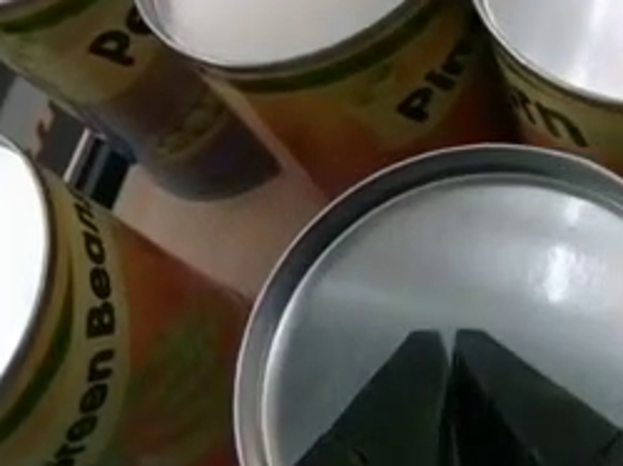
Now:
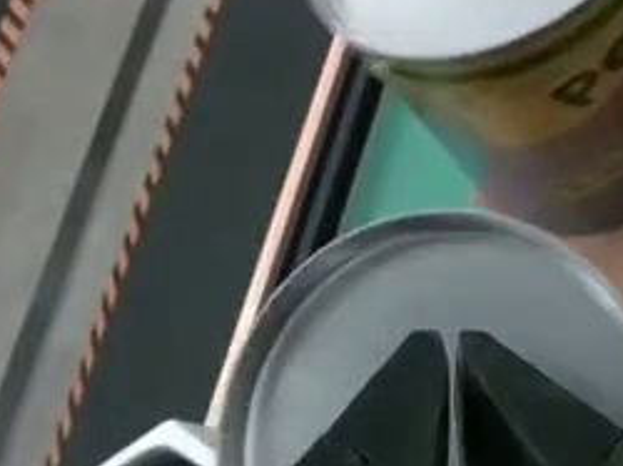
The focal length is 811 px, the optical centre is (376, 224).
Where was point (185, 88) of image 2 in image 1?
[47, 119]
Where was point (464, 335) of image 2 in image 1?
on the gripper
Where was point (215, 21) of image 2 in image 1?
hidden
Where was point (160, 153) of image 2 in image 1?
hidden
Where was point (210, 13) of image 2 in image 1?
hidden
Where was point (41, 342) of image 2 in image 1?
out of view
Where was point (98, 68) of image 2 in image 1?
out of view
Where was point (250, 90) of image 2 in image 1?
hidden
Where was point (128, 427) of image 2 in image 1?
out of view
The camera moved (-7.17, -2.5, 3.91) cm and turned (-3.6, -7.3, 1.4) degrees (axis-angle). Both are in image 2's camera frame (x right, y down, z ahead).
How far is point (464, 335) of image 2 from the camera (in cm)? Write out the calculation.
In image 1: it moves with the camera, so can't triangulate
Depth by eye ~ 10.4 cm
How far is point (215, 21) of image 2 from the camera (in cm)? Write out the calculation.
In image 1: hidden, so can't triangulate
Depth by eye ~ 166.0 cm
